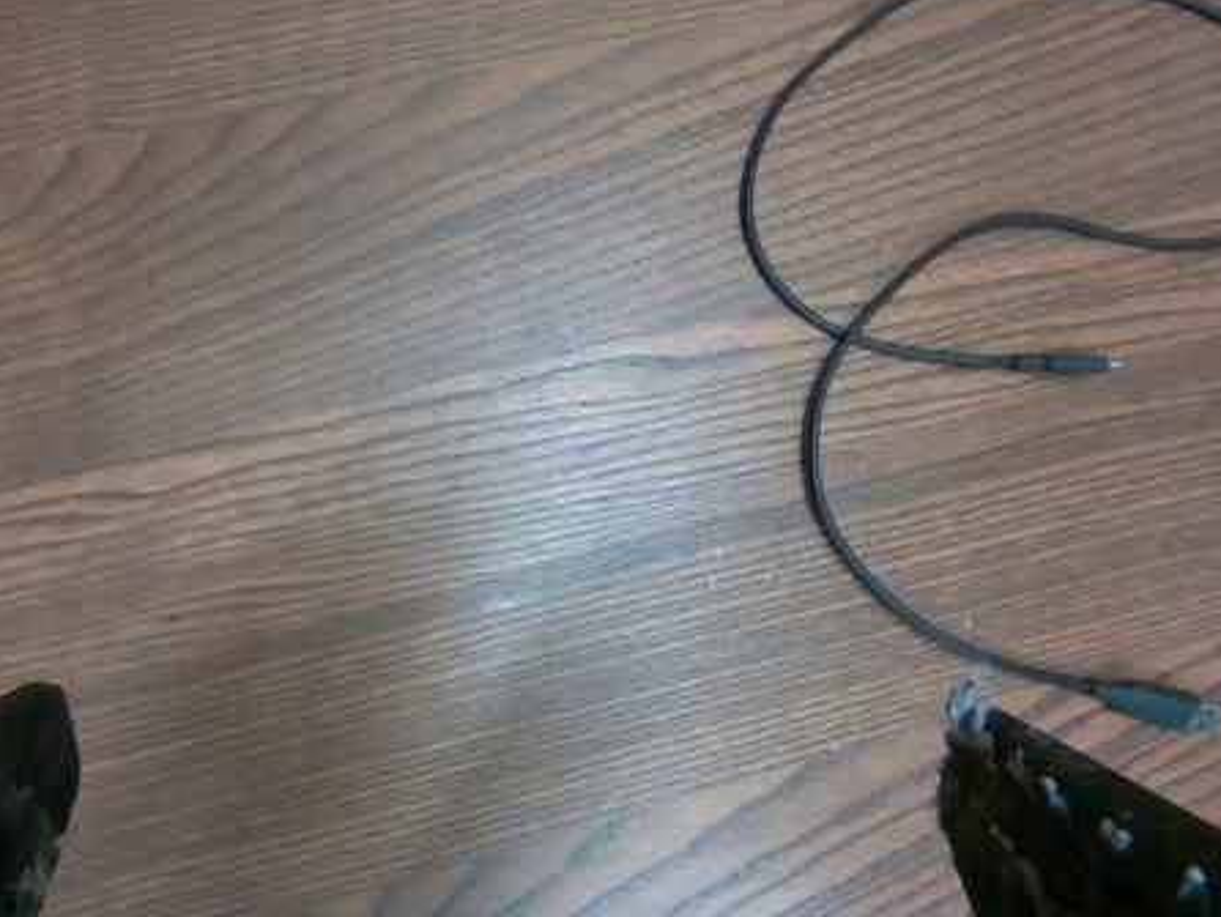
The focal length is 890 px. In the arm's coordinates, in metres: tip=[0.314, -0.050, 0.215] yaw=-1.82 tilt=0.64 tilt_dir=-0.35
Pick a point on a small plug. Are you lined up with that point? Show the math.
Small plug: pixel (1156, 702)
Where the gripper would land if it went straight down: (469, 631)
Error right in the picture ≈ 0.254 m
Error up in the picture ≈ -0.024 m
Picture right, in the arm's axes = (cos(yaw), sin(yaw)) = (cos(-1.82), sin(-1.82)) = (-0.247, -0.969)
Picture up, in the arm's axes = (-sin(yaw), cos(yaw)) = (0.969, -0.247)
Move = error right × picture right + error up × picture up = 0.254 × (-0.247, -0.969) + (-0.024) × (0.969, -0.247) = (-0.086, -0.240) m
Goal = tip + move = (0.314, -0.050) + (-0.086, -0.240) = (0.228, -0.290) m
Length of the move = √((-0.086)² + (-0.240)²) = 0.255 m
Lined up (within 0.02 m)? 0.255 ≥ 0.02, so no
